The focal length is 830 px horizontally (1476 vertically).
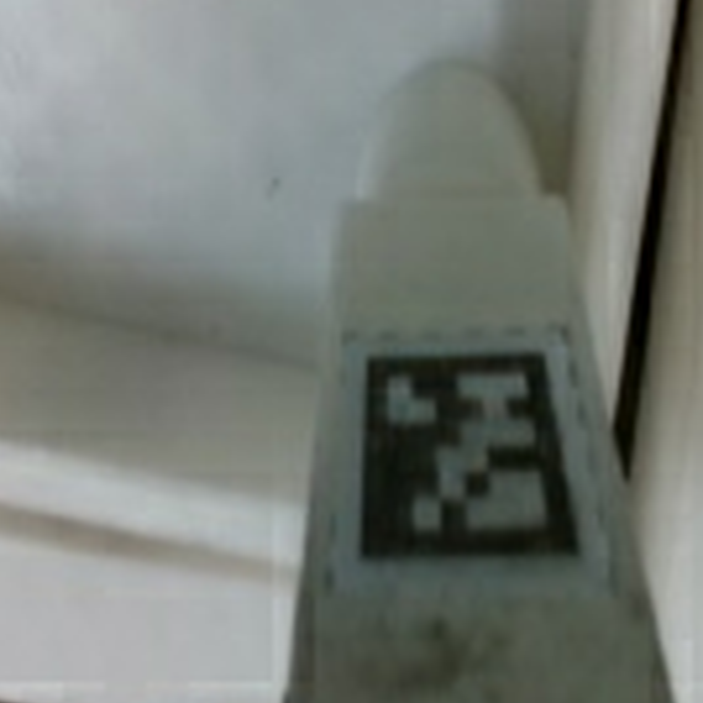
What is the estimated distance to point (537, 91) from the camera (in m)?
0.132

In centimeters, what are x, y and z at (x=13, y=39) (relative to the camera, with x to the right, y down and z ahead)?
(-5.7, -3.0, 14.4)

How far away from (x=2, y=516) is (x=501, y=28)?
0.094 metres

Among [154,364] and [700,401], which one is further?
[154,364]

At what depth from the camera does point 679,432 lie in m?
0.115

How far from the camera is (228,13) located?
0.137m

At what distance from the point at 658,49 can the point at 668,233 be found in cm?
1.6

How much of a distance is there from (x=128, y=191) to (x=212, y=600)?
0.043 meters

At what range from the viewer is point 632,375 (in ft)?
0.402

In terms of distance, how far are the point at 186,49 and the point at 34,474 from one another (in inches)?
1.83

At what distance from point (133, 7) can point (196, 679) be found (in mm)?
64

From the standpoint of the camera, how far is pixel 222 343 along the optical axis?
0.504 feet

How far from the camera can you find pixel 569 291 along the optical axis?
9.2 centimetres

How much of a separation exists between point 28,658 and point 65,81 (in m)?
0.056

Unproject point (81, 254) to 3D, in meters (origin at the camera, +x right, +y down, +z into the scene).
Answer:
(-0.049, -0.010, 0.153)

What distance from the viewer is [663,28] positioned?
0.109m

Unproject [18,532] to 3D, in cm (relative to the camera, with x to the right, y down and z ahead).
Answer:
(-5.5, 1.7, 14.3)

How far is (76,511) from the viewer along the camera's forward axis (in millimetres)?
141

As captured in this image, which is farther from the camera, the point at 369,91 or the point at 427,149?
the point at 369,91

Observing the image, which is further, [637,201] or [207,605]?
[207,605]

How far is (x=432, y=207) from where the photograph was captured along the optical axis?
0.340 ft
